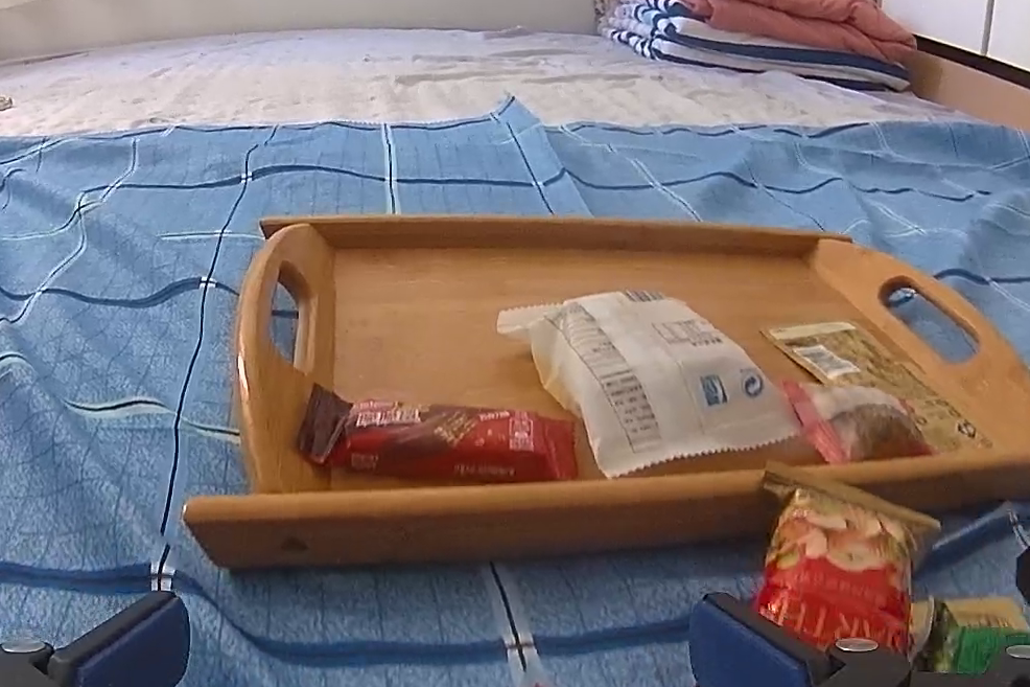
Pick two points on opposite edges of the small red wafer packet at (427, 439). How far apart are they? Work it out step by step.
True span ~ 9.3 cm
Endpoints: (301, 424), (574, 457)
Apparent span = sqrt((574 - 301)**2 + (457 - 424)**2) = 275 px
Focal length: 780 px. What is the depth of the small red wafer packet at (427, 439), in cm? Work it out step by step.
Depth = focal length * true span / apparent span = 780 * 9.3 / 275 = 26.4 cm
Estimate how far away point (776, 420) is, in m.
0.28
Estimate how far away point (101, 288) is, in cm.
39.3
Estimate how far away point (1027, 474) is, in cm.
25.6
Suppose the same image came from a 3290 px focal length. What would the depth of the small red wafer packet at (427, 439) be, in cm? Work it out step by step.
Depth = focal length * true span / apparent span = 3290 * 9.3 / 275 = 111.3 cm
